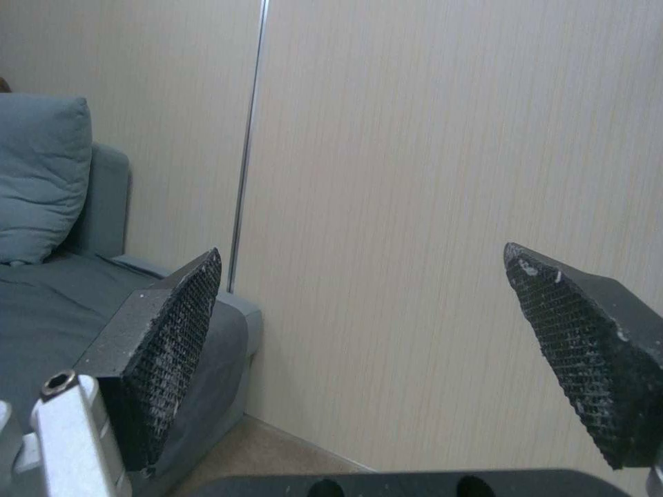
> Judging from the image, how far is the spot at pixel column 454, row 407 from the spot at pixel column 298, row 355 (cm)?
approx. 45.4 cm
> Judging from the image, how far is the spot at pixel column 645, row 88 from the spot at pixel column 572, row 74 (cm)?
approx. 13.6 cm
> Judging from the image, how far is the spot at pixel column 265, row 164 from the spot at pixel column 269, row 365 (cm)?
approx. 46.6 cm
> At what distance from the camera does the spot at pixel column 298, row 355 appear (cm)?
approx. 102.1 cm
